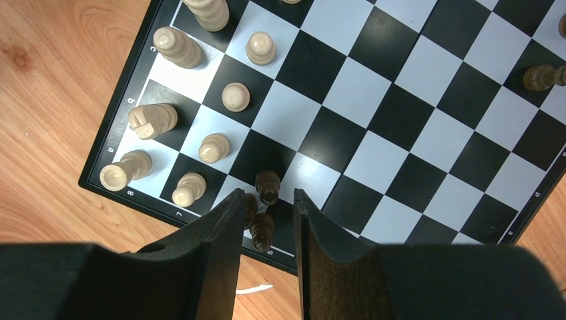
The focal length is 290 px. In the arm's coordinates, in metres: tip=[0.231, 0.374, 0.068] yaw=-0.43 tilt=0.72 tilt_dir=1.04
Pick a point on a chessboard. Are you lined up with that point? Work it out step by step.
Chessboard: at (374, 87)
Where the gripper would land if it went straight down: (268, 193)
Error right in the picture ≈ 0.064 m
Error up in the picture ≈ 0.058 m
Picture right, in the arm's axes = (cos(yaw), sin(yaw)) = (cos(-0.43), sin(-0.43)) = (0.909, -0.417)
Picture up, in the arm's axes = (-sin(yaw), cos(yaw)) = (0.417, 0.909)
Move = error right × picture right + error up × picture up = 0.064 × (0.909, -0.417) + 0.058 × (0.417, 0.909) = (0.082, 0.026) m
Target = tip + move = (0.231, 0.374) + (0.082, 0.026) = (0.313, 0.400) m
Distance to move = √(0.082² + 0.026²) = 0.086 m
Lined up (within 0.02 m)? 0.086 ≥ 0.02, so no
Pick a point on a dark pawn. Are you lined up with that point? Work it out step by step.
Dark pawn: at (269, 187)
Where the gripper would land if it went straight down: (268, 193)
Error right in the picture ≈ 0.000 m
Error up in the picture ≈ 0.002 m
Picture right, in the arm's axes = (cos(yaw), sin(yaw)) = (cos(-0.43), sin(-0.43)) = (0.909, -0.417)
Picture up, in the arm's axes = (-sin(yaw), cos(yaw)) = (0.417, 0.909)
Move = error right × picture right + error up × picture up = 0.000 × (0.909, -0.417) + 0.002 × (0.417, 0.909) = (0.001, 0.002) m
Target = tip + move = (0.231, 0.374) + (0.001, 0.002) = (0.232, 0.376) m
Distance to move = √(0.001² + 0.002²) = 0.002 m
Lined up (within 0.02 m)? 0.002 < 0.02, so yes
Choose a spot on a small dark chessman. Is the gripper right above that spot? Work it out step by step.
Small dark chessman: at (262, 230)
Where the gripper would land if it went straight down: (268, 193)
Error right in the picture ≈ -0.003 m
Error up in the picture ≈ -0.025 m
Picture right, in the arm's axes = (cos(yaw), sin(yaw)) = (cos(-0.43), sin(-0.43)) = (0.909, -0.417)
Picture up, in the arm's axes = (-sin(yaw), cos(yaw)) = (0.417, 0.909)
Move = error right × picture right + error up × picture up = -0.003 × (0.909, -0.417) + (-0.025) × (0.417, 0.909) = (-0.013, -0.021) m
Target = tip + move = (0.231, 0.374) + (-0.013, -0.021) = (0.218, 0.353) m
Distance to move = √((-0.013)² + (-0.021)²) = 0.025 m
Lined up (within 0.02 m)? 0.025 ≥ 0.02, so no
